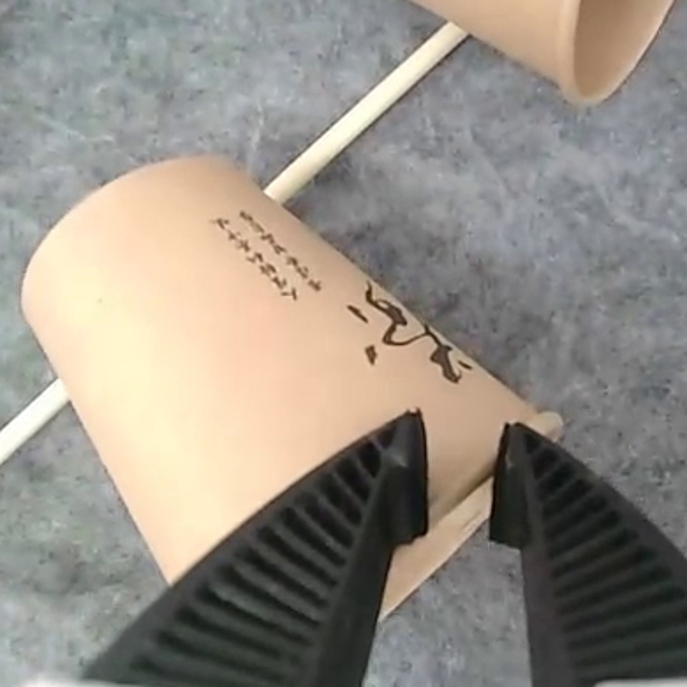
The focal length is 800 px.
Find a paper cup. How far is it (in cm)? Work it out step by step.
Pixel: (222, 349)
Edge pixels: (145, 536), (354, 266)
Apparent size = sqrt((354 - 145)^2 + (536 - 266)^2) = 341 px
Physical size ≈ 5.9 cm
Distance from the camera = focal length * physical size / apparent size = 800 * 5.9 / 341 = 13.8 cm
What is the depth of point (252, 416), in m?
0.127
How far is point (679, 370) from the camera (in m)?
0.170
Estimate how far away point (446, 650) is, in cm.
16.8
